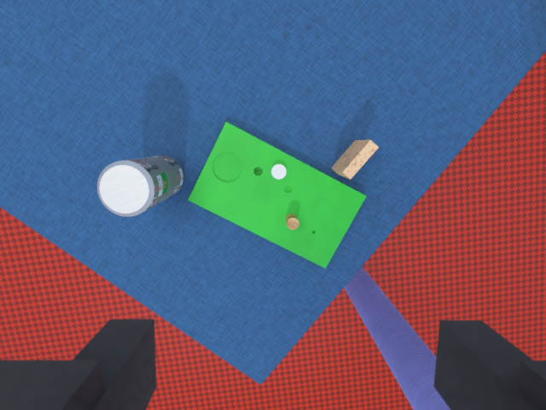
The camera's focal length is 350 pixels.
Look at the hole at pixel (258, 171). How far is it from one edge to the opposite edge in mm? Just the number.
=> 11
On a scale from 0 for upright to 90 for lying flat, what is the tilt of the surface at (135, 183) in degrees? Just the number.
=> 90
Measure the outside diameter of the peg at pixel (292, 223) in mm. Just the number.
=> 15
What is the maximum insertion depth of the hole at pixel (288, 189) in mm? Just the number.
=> 3
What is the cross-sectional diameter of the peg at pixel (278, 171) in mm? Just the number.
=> 19
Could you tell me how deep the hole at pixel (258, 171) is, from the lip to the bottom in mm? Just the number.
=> 10
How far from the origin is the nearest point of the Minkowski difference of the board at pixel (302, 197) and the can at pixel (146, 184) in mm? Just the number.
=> 16
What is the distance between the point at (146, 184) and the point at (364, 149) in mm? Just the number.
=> 233
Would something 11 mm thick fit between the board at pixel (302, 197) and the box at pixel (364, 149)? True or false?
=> False
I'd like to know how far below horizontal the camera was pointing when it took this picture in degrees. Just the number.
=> 80
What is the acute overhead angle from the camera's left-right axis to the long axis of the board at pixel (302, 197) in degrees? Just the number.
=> 28
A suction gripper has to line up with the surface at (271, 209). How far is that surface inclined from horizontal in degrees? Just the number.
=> 0
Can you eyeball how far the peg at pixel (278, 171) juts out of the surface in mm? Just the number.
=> 8
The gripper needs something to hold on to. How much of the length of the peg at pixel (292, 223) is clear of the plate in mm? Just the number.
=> 26
